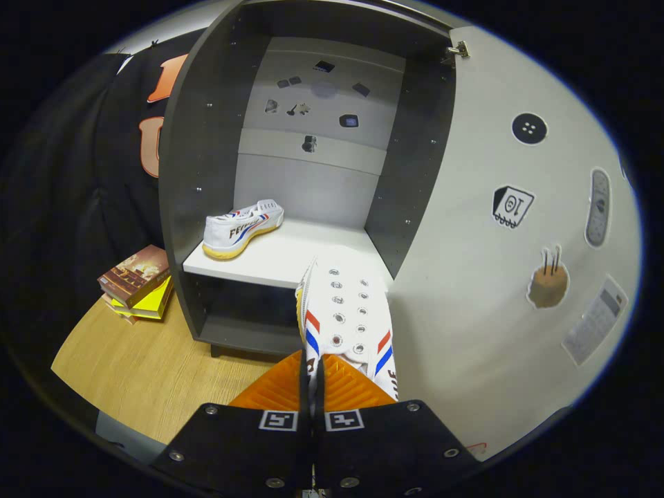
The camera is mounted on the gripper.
### Now find how far the spot at (x=263, y=295) is from the spot at (x=286, y=307). (in centimeters) A rough figure will do. Leave out the unit.
7

### Where in the image do you see the grey shoe cabinet, and how far from the camera (in centimeters)?
(x=189, y=173), 26 cm

